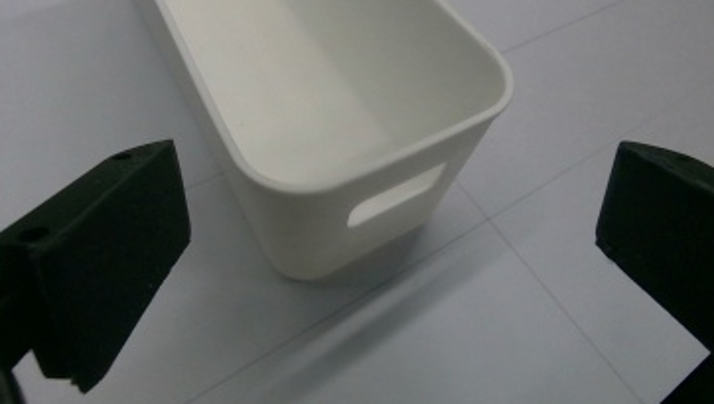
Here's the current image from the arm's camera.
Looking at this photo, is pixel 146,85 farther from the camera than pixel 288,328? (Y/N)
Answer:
Y
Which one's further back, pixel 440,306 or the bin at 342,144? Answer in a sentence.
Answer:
It would be the bin at 342,144.
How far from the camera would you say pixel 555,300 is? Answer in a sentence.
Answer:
I'd say 20.5 cm.
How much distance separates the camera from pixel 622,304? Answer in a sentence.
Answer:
Its depth is about 20.6 cm.
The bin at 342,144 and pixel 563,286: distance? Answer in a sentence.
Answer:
They're about 13.5 cm apart.
